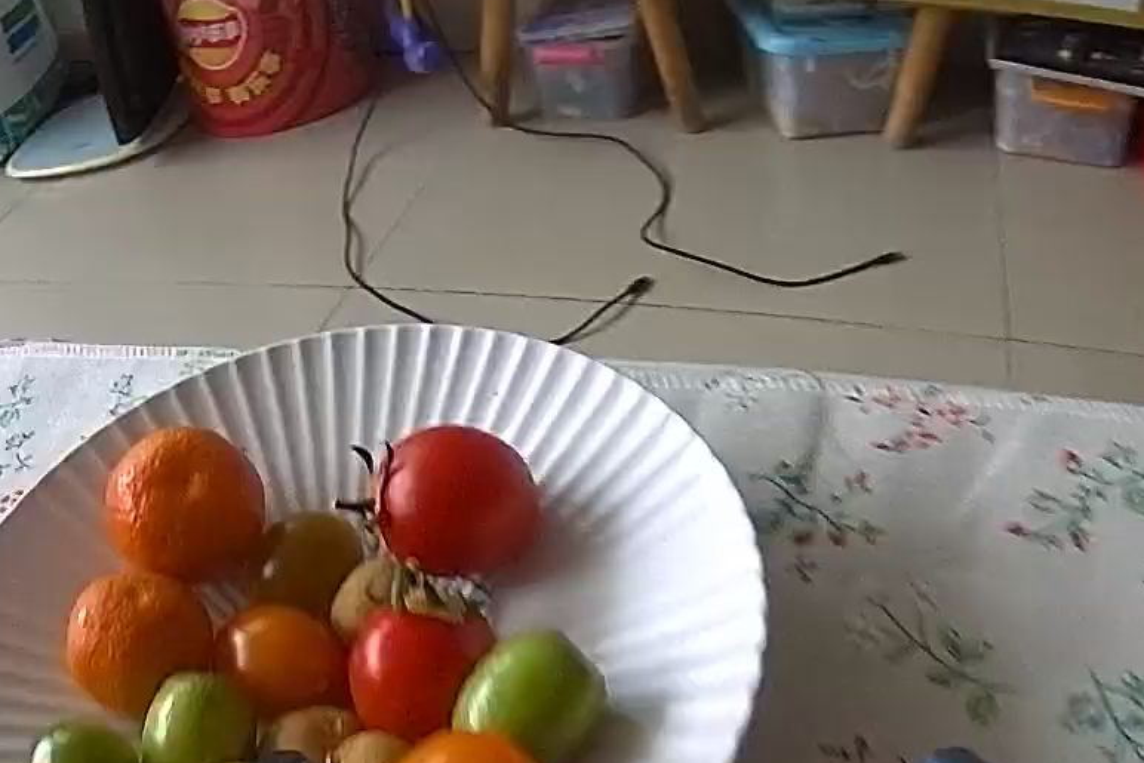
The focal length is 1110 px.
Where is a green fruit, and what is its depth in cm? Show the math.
Position in the image: (534, 689)
Edge pixels: (475, 666), (599, 723)
Size in the image = √((599 - 475)² + (723 - 666)²) = 136 px
Physical size ≈ 2.7 cm
Depth = focal length · physical size / size in the image = 1110 · 2.7 / 136 = 22.0 cm
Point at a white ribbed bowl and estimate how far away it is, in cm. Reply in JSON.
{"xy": [648, 562], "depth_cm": 25.5}
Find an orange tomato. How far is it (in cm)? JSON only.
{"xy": [286, 655], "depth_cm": 24.4}
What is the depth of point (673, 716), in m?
0.22
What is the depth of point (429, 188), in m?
1.08
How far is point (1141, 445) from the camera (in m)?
0.30
